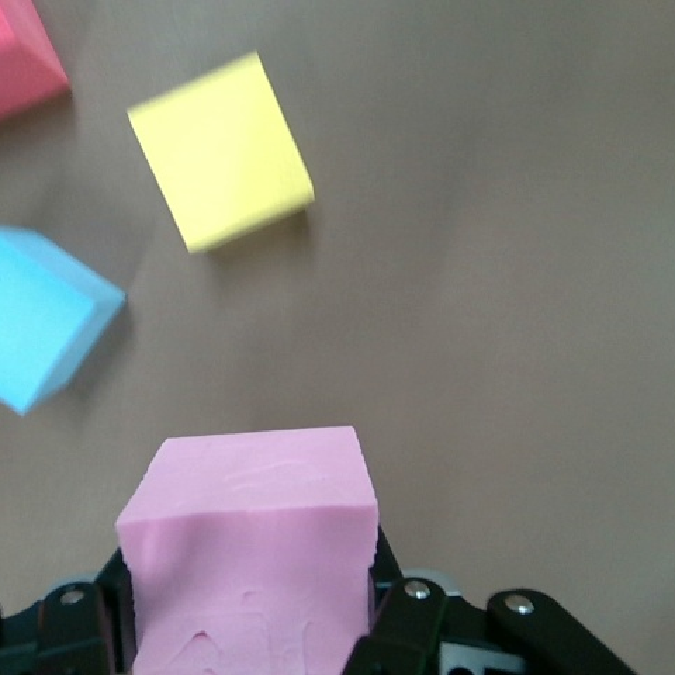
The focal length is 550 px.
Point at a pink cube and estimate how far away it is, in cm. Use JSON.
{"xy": [249, 530], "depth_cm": 12.2}
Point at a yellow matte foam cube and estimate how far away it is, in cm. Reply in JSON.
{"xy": [214, 137], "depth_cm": 22.8}
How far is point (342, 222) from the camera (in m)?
0.30
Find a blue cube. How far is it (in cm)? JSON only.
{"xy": [17, 312], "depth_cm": 24.0}
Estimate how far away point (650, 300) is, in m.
0.31
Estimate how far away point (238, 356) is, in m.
0.30
